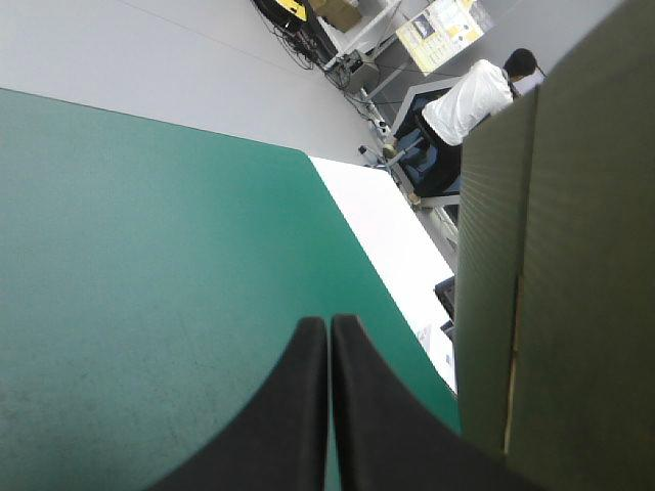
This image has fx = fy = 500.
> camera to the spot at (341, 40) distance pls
Depth: 472.1 centimeters.
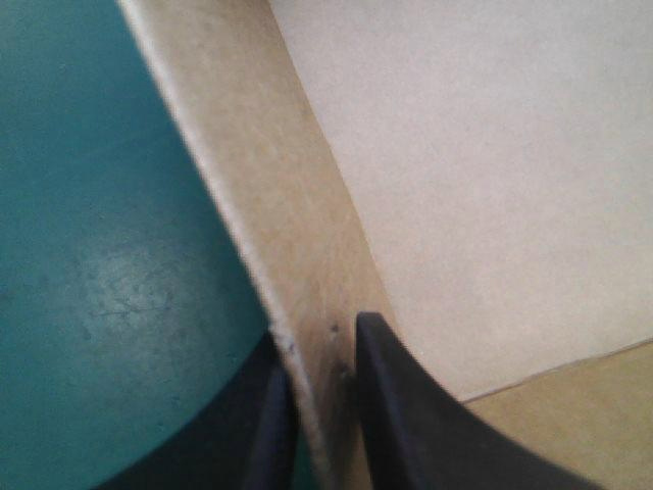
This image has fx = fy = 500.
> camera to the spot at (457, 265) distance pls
Depth: 19.6 centimeters.
